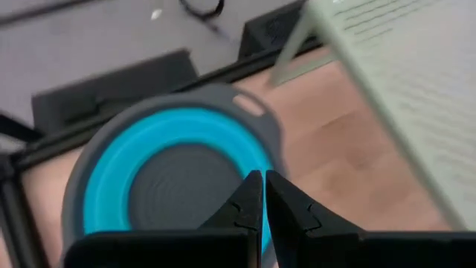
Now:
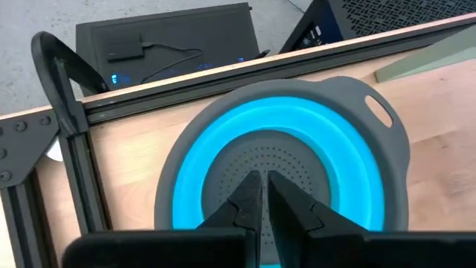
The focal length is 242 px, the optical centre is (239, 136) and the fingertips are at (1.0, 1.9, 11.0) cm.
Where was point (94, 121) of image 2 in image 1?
[22, 167]
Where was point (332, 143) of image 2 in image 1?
[228, 141]
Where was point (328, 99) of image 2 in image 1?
[208, 104]
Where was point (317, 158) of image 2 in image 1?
[226, 159]
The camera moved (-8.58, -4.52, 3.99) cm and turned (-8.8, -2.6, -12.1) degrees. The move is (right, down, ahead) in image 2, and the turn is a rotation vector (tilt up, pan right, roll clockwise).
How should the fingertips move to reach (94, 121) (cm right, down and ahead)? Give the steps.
Match in image 1: (22, 167)
Lens distortion: small
Without the rotation = (22, 167) rotated by (8.8, 2.6, 12.1) degrees = (42, 86)
Disparity in x = 42 − 94 = -52 px
Pixels from centre = 42 − 239 = -197 px
Depth = (focal length × move right − pixels from centre × move ahead) / disparity = (242 × (-8.58) − (-197) × 3.99) / (-52) = (-2076.36 − (-786.03)) / (-52) = -1290.33 / (-52) = 24.8 cm
Right of the camera ≈ -15.1 cm
Down from the camera ≈ -1.6 cm
From the fingertips = (right, down, depth) − fingertips = (-15.1, -1.6, 24.8) − (1.0, 1.9, 11.0) = (-16.1, -3.5, 13.8) cm
Would closing now pinch that exact spot? no
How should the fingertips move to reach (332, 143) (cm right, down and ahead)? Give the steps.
Match in image 1: (228, 141)
Lens distortion: small
Without the rotation = (228, 141) rotated by (8.8, 2.6, 12.1) degrees = (242, 103)
Disparity in x = 242 − 332 = -90 px
Pixels from centre = 242 − 239 = 3 px
Depth = (focal length × move right − pixels from centre × move ahead) / disparity = (242 × (-8.58) − 3 × 3.99) / (-90) = (-2076.36 − 11.97) / (-90) = -2088.33 / (-90) = 23.2 cm
Right of the camera = (x − centre x) × depth / focal length = (332 − 239) × 23.2 / 242 = 8.9 cm
Down from the camera = (y − centre y) × depth / focal length = (143 − 136) × 23.2 / 242 = 0.7 cm
From the fingertips = (right, down, depth) − fingertips = (8.9, 0.7, 23.2) − (1.0, 1.9, 11.0) = (7.9, -1.2, 12.2) cm
Would closing now pinch that exact spot? no
